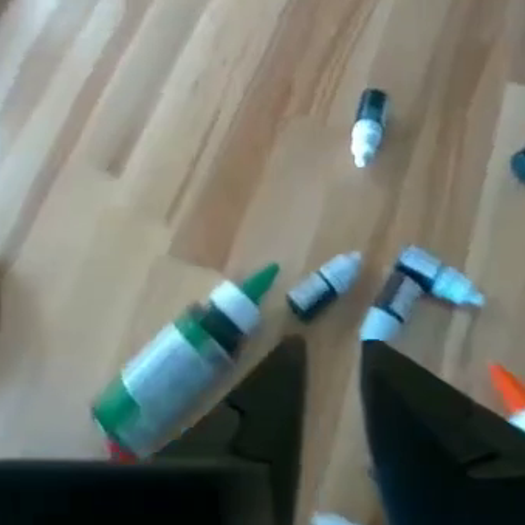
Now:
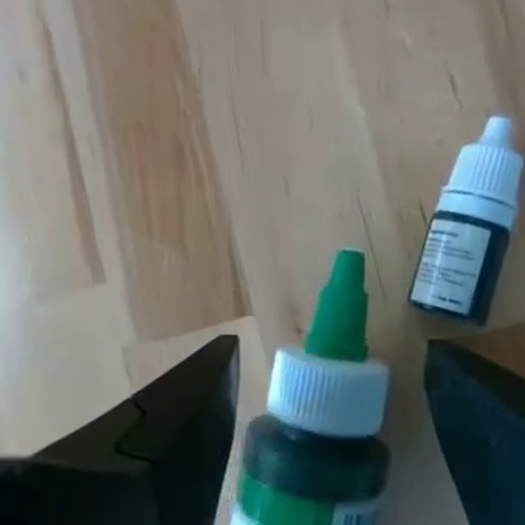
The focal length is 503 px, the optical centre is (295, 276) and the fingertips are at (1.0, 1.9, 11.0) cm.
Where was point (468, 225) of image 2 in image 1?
[323, 281]
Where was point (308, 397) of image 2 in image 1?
[229, 300]
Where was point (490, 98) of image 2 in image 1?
[361, 244]
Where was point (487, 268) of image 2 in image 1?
[320, 301]
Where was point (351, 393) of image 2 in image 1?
[244, 308]
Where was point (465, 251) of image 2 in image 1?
[317, 290]
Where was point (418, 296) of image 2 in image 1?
[291, 294]
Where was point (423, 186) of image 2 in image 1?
[320, 261]
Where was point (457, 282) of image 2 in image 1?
[307, 298]
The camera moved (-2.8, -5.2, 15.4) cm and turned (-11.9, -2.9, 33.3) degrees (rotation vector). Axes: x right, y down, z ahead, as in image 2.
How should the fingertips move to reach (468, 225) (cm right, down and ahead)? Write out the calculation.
Same point in image 1: (323, 281)
Lens distortion: small
Without the rotation = (323, 281) rotated by (11.9, 2.9, -33.3) degrees = (316, 157)
Parallax in x = 316 - 468 = -152 px
Pixels from centre = 316 - 295 = 21 px
Depth = (focal length × move right - pixels from centre × move ahead) / parallax = (503 × (-2.8) - 21 × 15.4) / (-152) = (-1408.4 - 323.4) / (-152) = -1731.8 / (-152) = 11.4 cm
Right of the camera = (x - centre x) × depth / focal length = (468 - 295) × 11.4 / 503 = 3.9 cm
Down from the camera = (y - centre y) × depth / focal length = (225 - 276) × 11.4 / 503 = -1.2 cm
From the fingertips = (right, down, depth) - fingertips = (3.9, -1.2, 11.4) - (1.0, 1.9, 11.0) = (2.9, -3.1, 0.4) cm
Between the fingers? no
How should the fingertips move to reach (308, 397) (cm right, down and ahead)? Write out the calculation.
Same point in image 1: (229, 300)
Lens distortion: small
Without the rotation = (229, 300) rotated by (11.9, 2.9, -33.3) degrees = (248, 226)
Parallax in y = 226 - 397 = -171 px
Pixels from centre = 226 - 276 = -50 px
Depth = (focal length × move down - pixels from centre × move ahead) / parallax = (503 × (-5.2) - (-50) × 15.4) / (-171) = (-2615.6 - (-770)) / (-171) = -1845.6 / (-171) = 10.8 cm
Right of the camera = (x - centre x) × depth / focal length = (308 - 295) × 10.8 / 503 = 0.3 cm
Down from the camera = (y - centre y) × depth / focal length = (397 - 276) × 10.8 / 503 = 2.6 cm
From the fingertips = (right, down, depth) - fingertips = (0.3, 2.6, 10.8) - (1.0, 1.9, 11.0) = (-0.7, 0.7, -0.2) cm
Between the fingers? yes
